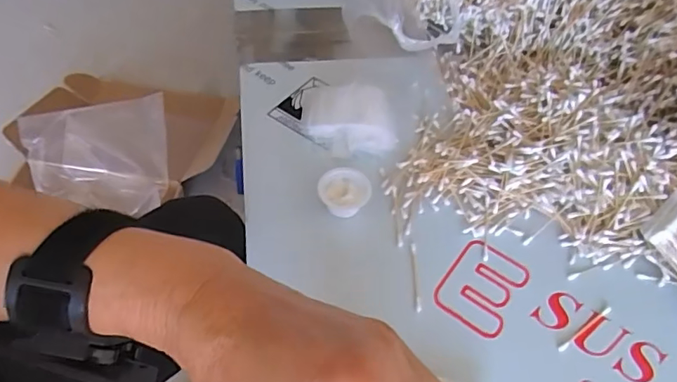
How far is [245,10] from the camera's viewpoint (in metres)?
0.762

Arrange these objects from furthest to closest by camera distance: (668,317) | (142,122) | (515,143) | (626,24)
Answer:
1. (142,122)
2. (626,24)
3. (515,143)
4. (668,317)

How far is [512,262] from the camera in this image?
0.522 metres

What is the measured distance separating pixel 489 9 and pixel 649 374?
0.445 meters

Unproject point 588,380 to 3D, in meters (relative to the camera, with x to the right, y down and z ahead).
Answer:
(0.221, 0.168, 0.454)

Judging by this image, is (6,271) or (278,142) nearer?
(6,271)

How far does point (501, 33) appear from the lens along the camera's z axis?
0.661m

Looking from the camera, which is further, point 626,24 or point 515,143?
point 626,24

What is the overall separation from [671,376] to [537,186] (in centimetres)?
21.2

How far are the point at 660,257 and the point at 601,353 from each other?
0.129m

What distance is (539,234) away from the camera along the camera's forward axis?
0.538m

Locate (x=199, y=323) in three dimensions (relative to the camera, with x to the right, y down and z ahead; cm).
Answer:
(-5.4, 5.1, 20.0)

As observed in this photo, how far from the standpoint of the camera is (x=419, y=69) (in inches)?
27.10

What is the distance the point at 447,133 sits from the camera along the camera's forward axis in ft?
1.997

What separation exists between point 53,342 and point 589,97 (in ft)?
1.804

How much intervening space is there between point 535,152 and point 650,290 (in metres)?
0.177

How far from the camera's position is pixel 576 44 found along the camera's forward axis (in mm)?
652

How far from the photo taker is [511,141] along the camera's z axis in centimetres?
56.7

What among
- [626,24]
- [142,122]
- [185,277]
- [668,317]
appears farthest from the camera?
[142,122]

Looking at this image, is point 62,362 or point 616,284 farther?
point 616,284

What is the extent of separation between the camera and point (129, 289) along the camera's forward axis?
0.683ft

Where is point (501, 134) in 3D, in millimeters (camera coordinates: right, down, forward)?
(184, -63, 580)

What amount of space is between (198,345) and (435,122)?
47.5 cm
